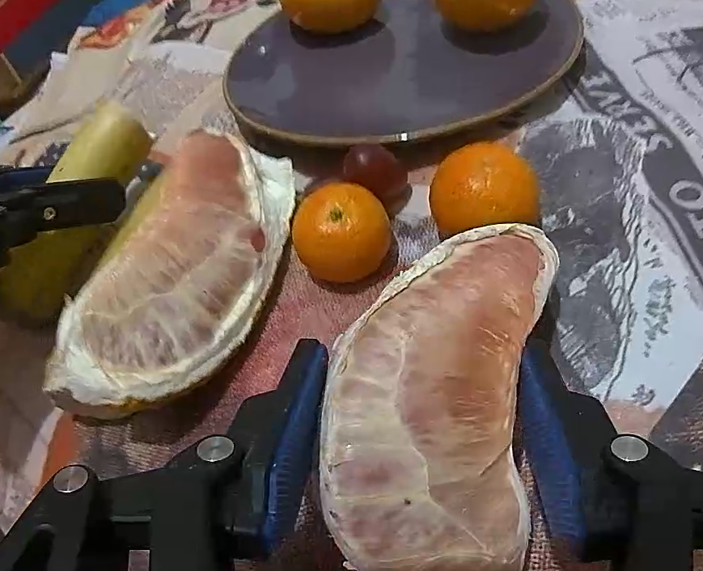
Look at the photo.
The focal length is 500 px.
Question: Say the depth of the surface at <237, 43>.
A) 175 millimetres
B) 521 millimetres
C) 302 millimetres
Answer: C) 302 millimetres

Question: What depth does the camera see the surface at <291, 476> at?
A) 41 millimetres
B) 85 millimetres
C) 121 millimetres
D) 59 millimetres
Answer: B) 85 millimetres

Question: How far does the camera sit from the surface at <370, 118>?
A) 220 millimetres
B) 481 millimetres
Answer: A) 220 millimetres

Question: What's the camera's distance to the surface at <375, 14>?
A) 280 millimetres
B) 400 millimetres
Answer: A) 280 millimetres

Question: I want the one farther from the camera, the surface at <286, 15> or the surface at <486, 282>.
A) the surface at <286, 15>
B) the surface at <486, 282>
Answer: A) the surface at <286, 15>

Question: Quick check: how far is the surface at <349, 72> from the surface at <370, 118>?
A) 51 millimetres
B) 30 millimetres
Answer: A) 51 millimetres

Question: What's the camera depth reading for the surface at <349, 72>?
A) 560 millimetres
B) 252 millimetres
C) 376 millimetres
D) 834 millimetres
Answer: B) 252 millimetres

